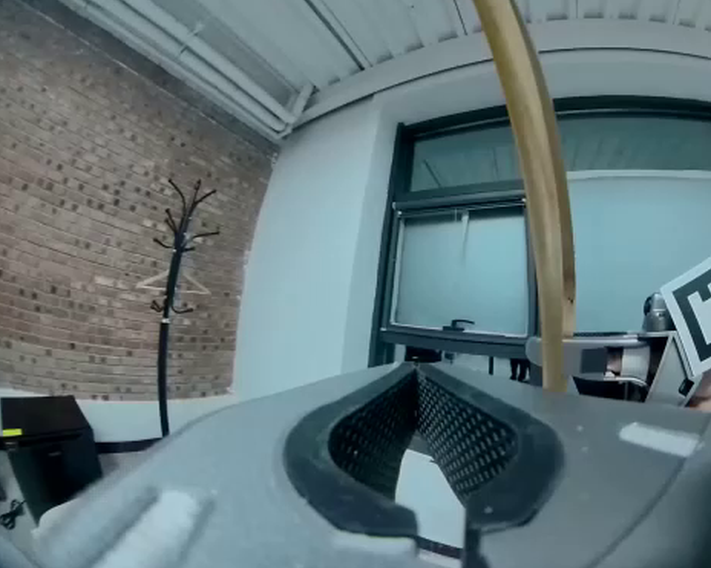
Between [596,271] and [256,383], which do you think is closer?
[596,271]

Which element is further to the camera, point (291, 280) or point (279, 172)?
point (279, 172)

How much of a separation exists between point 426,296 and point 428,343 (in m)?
0.271

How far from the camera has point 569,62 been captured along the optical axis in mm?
542

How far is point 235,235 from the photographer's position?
1.757 metres

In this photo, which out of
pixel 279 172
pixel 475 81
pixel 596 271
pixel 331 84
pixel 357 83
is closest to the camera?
pixel 596 271

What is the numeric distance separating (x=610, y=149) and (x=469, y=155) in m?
0.906

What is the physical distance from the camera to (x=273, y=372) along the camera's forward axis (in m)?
1.485

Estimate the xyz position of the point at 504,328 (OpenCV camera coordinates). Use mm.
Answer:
(729, 244, 994)

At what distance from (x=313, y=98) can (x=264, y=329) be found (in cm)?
182.6

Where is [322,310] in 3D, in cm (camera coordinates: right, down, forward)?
(-17.9, 14.1, 127.4)

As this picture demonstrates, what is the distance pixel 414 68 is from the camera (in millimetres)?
1044

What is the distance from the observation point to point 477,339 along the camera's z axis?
1.026 m

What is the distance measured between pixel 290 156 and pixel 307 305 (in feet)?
4.289

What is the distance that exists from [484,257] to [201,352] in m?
2.010

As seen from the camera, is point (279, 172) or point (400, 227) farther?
point (279, 172)

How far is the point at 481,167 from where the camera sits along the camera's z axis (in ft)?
3.859

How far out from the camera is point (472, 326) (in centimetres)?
109.3

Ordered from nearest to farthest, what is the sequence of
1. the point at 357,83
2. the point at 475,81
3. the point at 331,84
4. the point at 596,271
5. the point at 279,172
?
the point at 596,271, the point at 475,81, the point at 357,83, the point at 331,84, the point at 279,172

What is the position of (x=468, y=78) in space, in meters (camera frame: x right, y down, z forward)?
(0.612, -1.220, 0.932)

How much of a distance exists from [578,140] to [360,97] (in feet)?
4.975

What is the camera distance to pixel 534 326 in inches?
33.90

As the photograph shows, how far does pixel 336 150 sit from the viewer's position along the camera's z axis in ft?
4.742
